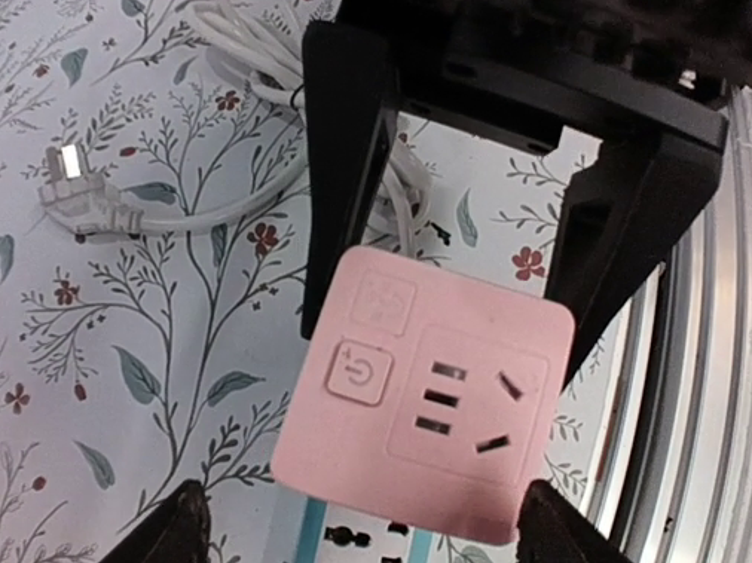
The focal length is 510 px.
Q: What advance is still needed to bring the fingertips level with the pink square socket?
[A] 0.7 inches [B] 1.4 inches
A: A
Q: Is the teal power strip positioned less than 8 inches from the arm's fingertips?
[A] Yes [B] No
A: A
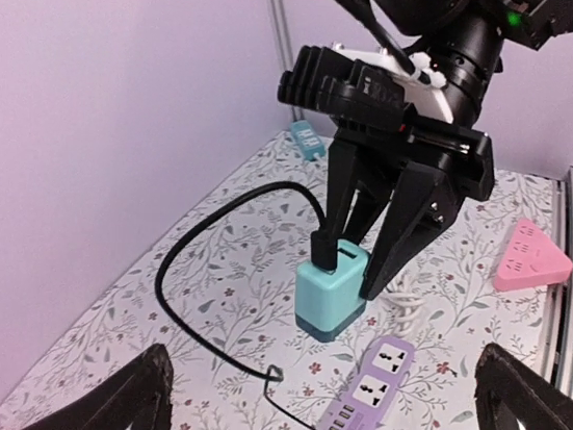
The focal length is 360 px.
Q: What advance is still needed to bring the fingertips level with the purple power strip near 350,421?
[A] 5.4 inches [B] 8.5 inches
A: A
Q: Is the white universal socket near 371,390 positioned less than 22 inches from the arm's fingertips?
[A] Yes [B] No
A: A
